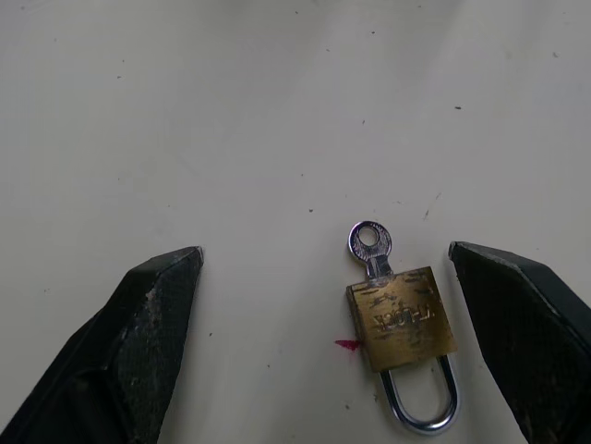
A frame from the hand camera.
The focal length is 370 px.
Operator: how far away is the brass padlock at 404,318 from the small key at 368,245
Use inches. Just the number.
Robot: 1
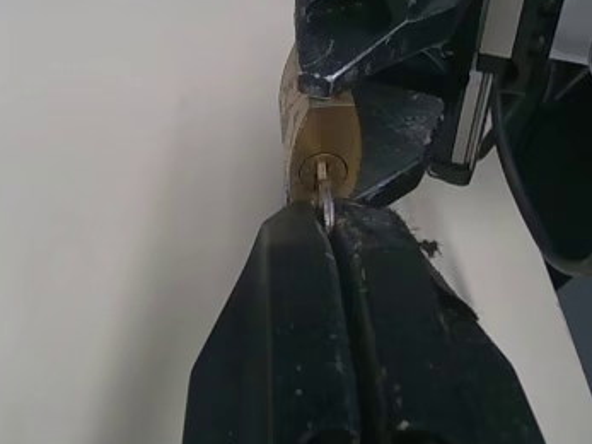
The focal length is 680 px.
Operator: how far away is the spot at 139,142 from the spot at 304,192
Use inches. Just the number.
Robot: 11
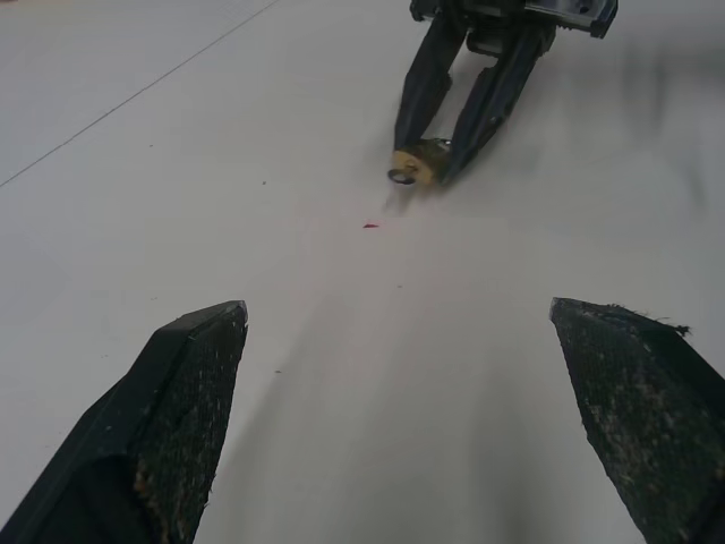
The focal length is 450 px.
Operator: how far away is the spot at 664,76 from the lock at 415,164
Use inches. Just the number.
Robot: 7
